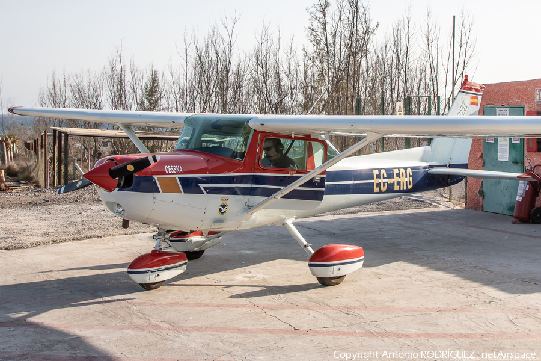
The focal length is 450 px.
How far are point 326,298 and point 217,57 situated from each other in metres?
16.8

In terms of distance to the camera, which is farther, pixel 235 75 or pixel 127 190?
pixel 235 75

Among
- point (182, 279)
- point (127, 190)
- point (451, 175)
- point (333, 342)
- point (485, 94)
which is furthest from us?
point (485, 94)

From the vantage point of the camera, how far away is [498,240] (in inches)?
334

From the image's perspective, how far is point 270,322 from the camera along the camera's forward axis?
4605 mm

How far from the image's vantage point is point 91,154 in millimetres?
24000

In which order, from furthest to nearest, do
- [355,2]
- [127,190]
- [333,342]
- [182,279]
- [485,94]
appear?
[355,2] → [485,94] → [182,279] → [127,190] → [333,342]

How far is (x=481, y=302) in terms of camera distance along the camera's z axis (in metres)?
5.07

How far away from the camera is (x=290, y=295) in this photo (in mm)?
5527

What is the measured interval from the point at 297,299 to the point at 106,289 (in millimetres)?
2472

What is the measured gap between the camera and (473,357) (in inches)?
146

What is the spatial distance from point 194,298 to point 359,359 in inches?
92.9

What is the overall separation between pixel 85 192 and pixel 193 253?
313 inches

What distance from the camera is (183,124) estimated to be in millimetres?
6887

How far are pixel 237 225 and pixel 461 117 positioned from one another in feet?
10.1

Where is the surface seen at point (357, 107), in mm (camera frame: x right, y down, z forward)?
(2961, -2469, 15320)

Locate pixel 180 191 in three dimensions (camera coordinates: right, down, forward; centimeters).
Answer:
(-108, 13, 538)

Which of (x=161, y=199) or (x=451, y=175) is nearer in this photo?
(x=161, y=199)

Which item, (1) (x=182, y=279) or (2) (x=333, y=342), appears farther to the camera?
(1) (x=182, y=279)

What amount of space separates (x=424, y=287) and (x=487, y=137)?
6.64ft

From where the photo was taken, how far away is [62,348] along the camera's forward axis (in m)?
3.96

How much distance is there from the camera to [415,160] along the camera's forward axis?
28.4 ft

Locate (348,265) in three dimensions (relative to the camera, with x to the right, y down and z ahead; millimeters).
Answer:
(1021, 1116, 5895)
